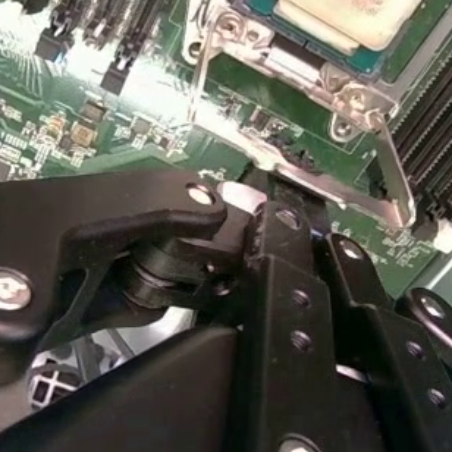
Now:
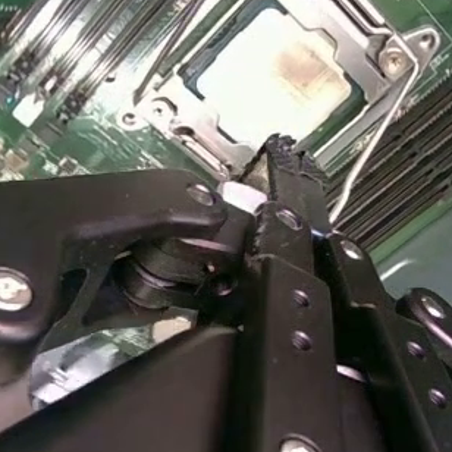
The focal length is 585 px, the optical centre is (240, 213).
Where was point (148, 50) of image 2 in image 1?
out of view
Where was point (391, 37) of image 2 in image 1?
out of view
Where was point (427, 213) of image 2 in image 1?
out of view
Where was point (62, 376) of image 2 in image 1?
hidden
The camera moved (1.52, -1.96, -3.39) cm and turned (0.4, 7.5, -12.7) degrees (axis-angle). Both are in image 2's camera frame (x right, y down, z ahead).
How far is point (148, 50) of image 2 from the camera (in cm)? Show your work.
In image 1: out of view, so can't triangulate
Depth: about 20.2 cm
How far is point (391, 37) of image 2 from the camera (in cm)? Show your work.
In image 1: out of view, so can't triangulate
Depth: about 19.7 cm
